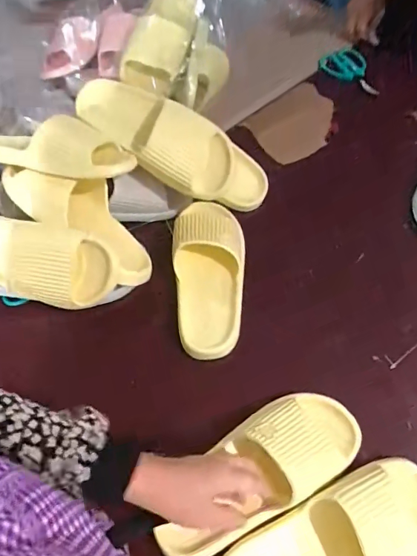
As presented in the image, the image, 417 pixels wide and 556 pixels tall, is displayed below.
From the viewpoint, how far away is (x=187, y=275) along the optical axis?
602 millimetres

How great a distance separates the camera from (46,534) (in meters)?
0.224

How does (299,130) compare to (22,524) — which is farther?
(299,130)

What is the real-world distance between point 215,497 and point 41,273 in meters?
0.323

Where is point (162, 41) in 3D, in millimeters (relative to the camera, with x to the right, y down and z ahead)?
(-86, -448, 797)

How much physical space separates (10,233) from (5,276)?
59 millimetres

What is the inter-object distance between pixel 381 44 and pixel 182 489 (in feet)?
3.123

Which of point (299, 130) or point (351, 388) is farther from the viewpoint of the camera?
point (299, 130)

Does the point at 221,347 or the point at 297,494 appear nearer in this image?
the point at 297,494

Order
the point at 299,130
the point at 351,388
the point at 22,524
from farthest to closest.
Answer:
1. the point at 299,130
2. the point at 351,388
3. the point at 22,524

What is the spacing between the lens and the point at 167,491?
39.6cm

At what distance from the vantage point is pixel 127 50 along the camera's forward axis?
2.629 feet

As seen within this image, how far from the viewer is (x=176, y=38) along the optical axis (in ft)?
2.607

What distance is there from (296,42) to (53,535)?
1.454 metres

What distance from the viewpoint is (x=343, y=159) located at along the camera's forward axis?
0.697 m

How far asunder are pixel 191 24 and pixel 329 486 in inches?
30.81

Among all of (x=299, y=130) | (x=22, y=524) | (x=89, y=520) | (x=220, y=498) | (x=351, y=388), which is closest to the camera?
(x=22, y=524)

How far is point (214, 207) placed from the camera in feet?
2.197

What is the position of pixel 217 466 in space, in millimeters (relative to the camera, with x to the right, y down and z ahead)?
(9, 190, 426)

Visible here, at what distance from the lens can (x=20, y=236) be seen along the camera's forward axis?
1.673 ft

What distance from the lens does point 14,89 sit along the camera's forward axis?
86.3cm

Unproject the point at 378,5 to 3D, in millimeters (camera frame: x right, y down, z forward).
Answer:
(367, -591, 915)

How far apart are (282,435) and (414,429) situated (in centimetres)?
17.5
